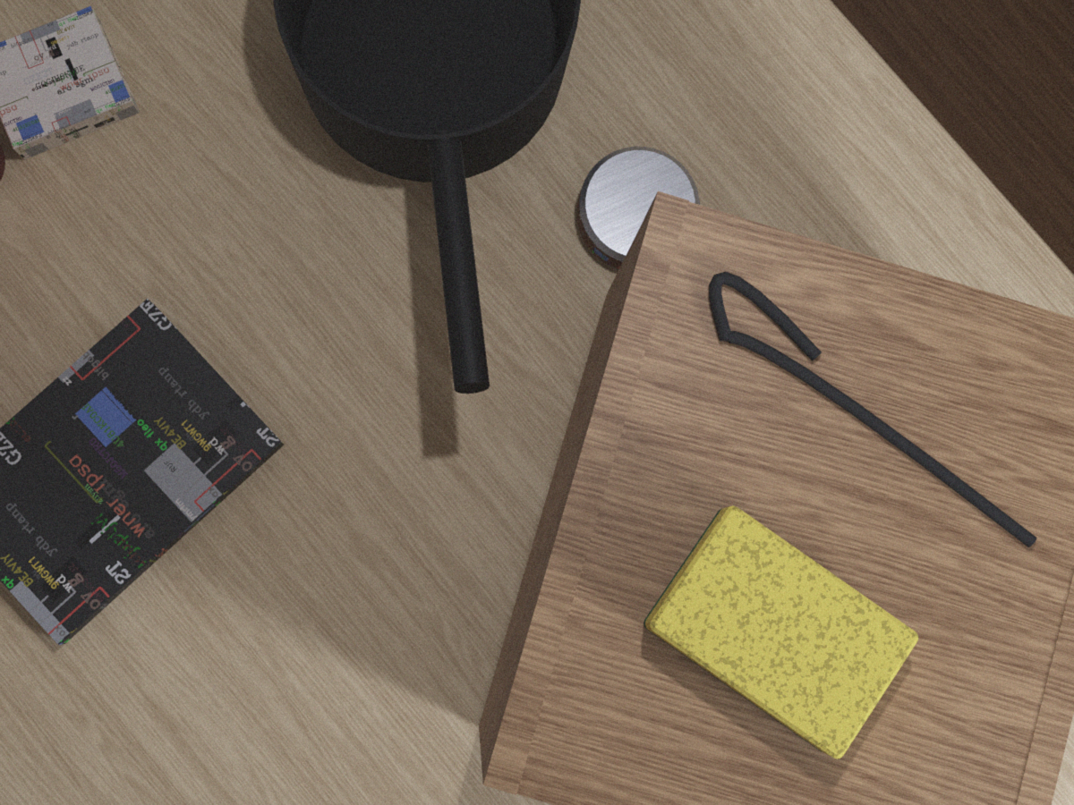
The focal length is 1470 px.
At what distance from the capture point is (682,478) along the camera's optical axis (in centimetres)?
75.3

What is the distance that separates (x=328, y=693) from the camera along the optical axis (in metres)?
1.01

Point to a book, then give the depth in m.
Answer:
(117, 469), 1.007 m

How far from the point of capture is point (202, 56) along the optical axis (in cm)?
106.2

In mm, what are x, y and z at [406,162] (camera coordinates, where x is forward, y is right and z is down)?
(1008, -89, -165)

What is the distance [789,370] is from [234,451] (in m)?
0.43

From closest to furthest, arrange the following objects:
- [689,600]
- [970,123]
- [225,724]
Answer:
1. [689,600]
2. [225,724]
3. [970,123]

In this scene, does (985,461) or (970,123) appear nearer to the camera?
(985,461)

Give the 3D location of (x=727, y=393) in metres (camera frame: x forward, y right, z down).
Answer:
(0.760, 0.098, -0.005)

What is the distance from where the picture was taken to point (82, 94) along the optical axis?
102.6cm

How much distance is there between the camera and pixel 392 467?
3.391 ft

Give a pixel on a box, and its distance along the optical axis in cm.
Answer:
(61, 83), 102.6 cm

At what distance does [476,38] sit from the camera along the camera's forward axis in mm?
1069

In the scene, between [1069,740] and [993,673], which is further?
[1069,740]

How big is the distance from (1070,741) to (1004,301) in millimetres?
412

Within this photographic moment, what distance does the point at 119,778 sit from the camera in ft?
3.28

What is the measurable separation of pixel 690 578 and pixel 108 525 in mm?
464

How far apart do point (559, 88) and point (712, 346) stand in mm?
364

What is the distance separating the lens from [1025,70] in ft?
6.28
